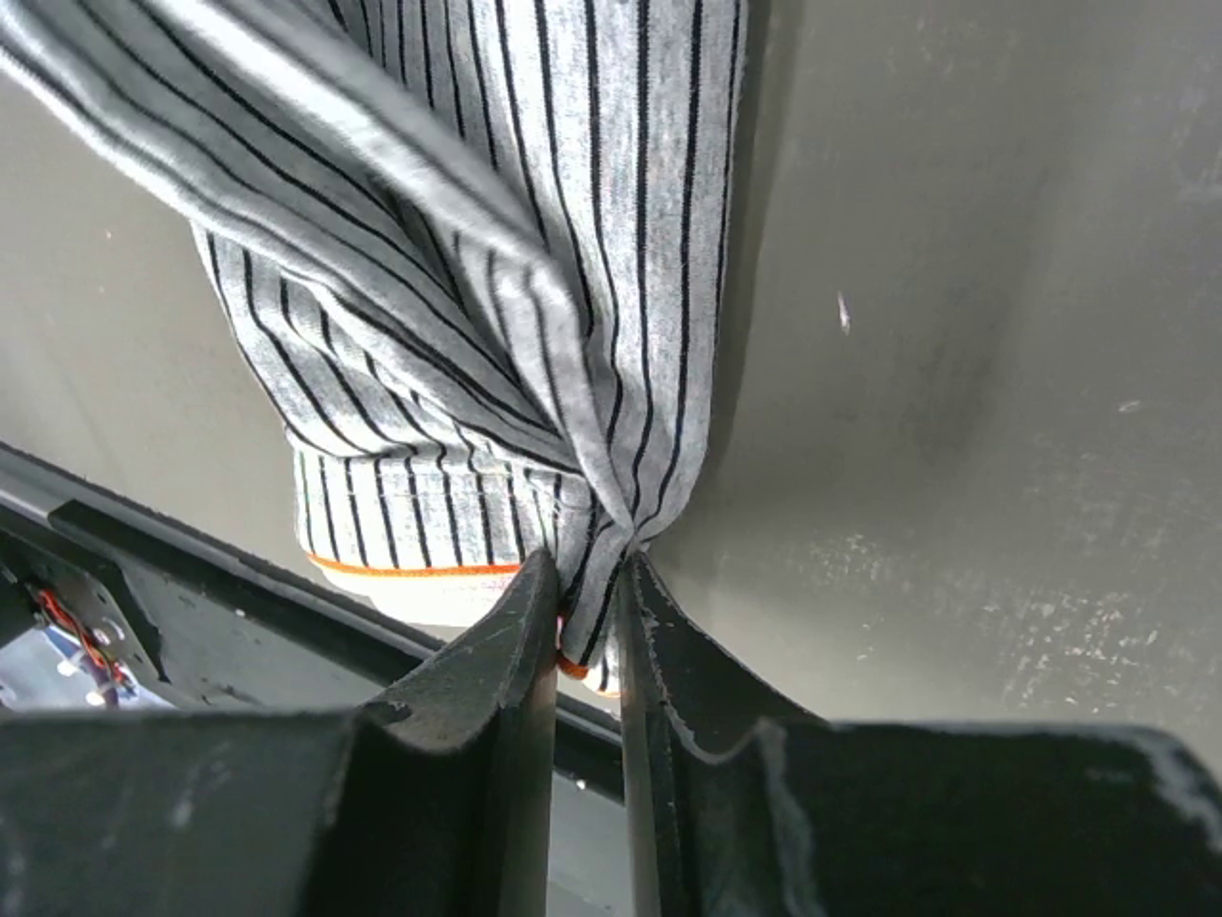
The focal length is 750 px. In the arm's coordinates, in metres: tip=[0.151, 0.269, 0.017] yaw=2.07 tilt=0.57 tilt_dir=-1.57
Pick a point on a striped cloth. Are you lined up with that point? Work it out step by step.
Striped cloth: pixel (455, 209)
Spot straight below the gripper: (617, 536)
Gap right in the image ~ -0.019 m
Gap up in the image ~ 0.069 m
Image right, in the arm's axes = (cos(yaw), sin(yaw)) = (cos(2.07), sin(2.07)) = (-0.479, 0.878)
Image up, in the arm's axes = (-sin(yaw), cos(yaw)) = (-0.878, -0.479)
Move = gap right * image right + gap up * image up = -0.019 * (-0.479, 0.878) + 0.069 * (-0.878, -0.479) = (-0.051, -0.050) m
Goal = tip + move = (0.151, 0.269) + (-0.051, -0.050) = (0.100, 0.219) m
Length of the move = sqrt((-0.051)**2 + (-0.050)**2) = 0.071 m
Lined up (within 0.02 m)? 0.071 >= 0.02, so no
